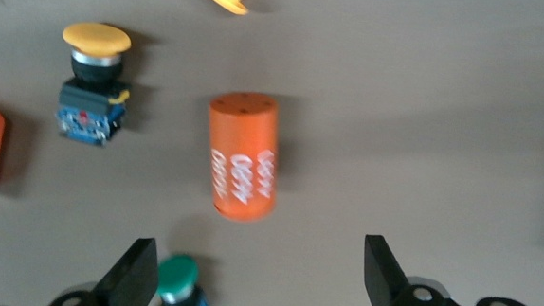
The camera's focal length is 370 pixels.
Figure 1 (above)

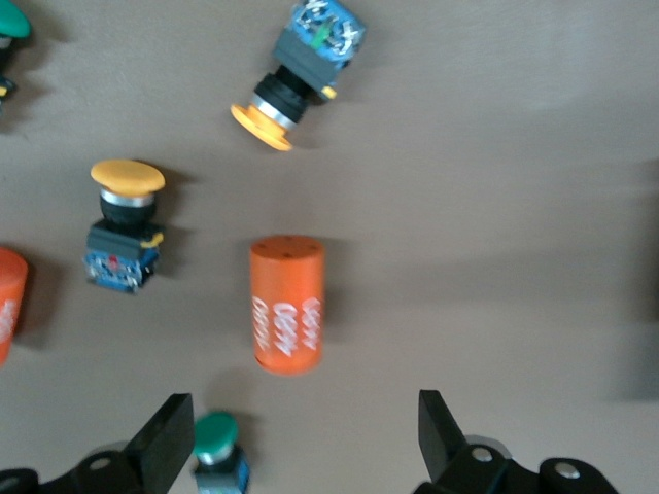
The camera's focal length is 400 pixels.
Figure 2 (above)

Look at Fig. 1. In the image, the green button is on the left.
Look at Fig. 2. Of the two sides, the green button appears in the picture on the left.
